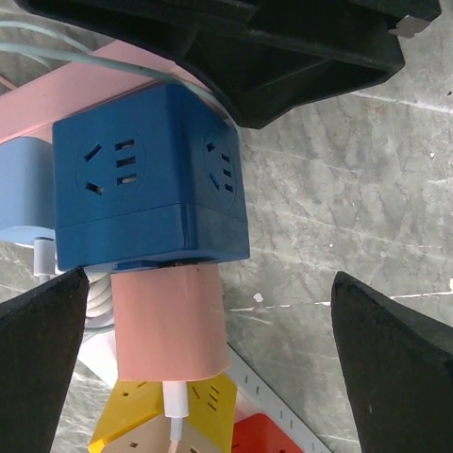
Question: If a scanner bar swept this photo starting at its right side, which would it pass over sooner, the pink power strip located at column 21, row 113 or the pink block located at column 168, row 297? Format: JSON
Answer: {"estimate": "the pink block"}

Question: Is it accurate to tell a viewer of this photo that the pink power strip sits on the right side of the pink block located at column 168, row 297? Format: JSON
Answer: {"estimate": "no"}

